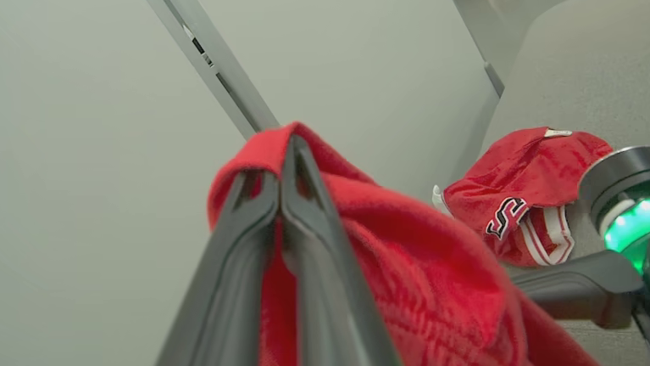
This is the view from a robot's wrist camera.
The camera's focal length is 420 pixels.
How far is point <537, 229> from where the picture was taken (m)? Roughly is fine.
0.53 m
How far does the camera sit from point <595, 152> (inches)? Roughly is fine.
23 in
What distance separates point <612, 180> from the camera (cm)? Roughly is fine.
20 cm
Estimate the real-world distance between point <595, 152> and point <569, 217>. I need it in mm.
106 mm
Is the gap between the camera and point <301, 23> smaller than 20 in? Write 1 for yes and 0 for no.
0
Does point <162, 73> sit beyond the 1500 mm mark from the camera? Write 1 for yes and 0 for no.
0
